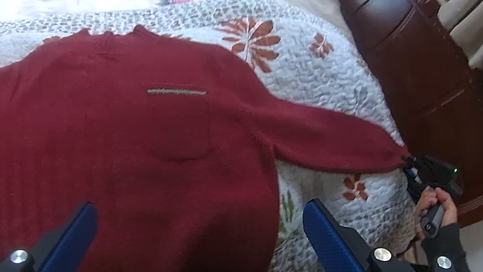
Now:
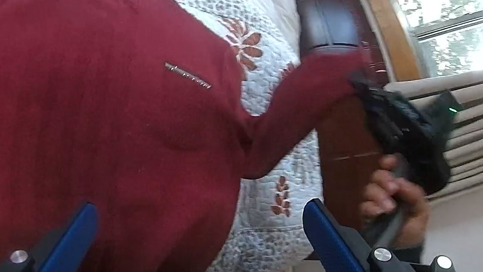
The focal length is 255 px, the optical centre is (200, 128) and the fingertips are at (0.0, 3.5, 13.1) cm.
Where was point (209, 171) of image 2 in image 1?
[223, 172]
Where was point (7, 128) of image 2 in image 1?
[29, 178]
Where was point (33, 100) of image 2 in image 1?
[42, 154]
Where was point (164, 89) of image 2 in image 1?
[150, 112]
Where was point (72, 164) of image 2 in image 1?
[78, 192]
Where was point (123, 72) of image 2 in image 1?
[107, 111]
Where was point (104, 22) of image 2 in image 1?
[86, 79]
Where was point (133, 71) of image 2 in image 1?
[117, 107]
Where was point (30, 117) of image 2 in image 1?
[42, 167]
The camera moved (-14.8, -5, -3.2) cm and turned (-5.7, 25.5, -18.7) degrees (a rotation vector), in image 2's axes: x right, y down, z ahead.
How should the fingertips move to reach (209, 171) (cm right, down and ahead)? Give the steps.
Same point in image 1: (223, 172)
Lens distortion: small
Corrected for the turn = (223, 172) rotated by (5.7, -25.5, 18.7) degrees = (95, 134)
Parallax in x = 95 - 209 = -114 px
Pixels from centre = 95 - 200 = -105 px
Depth = (focal length * move right - pixels from centre * move ahead) / parallax = (255 * (-14.8) - (-105) * (-3.2)) / (-114) = (-3774 - 336) / (-114) = -4110 / (-114) = 36.1 cm
Right of the camera = (x - centre x) * depth / focal length = (209 - 200) * 36.1 / 255 = 1.3 cm
Down from the camera = (y - centre y) * depth / focal length = (171 - 128) * 36.1 / 255 = 6.1 cm
From the fingertips = (right, down, depth) - fingertips = (1.3, 6.1, 36.1) - (0.0, 3.5, 13.1) = (1.3, 2.6, 23.0) cm
Is that point where the fingertips would close? no
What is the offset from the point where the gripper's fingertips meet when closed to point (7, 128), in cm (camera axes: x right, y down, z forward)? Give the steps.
Same point in image 1: (29, 178)
Lens distortion: too large to triangulate
Depth ~ 18.7 cm
Right of the camera ~ -17.9 cm
Down from the camera ~ 0.0 cm
From the fingertips = (right, down, depth) - fingertips = (-17.9, 0.0, 18.7) - (0.0, 3.5, 13.1) = (-17.9, -3.5, 5.6) cm
Is that point where the fingertips would close? no
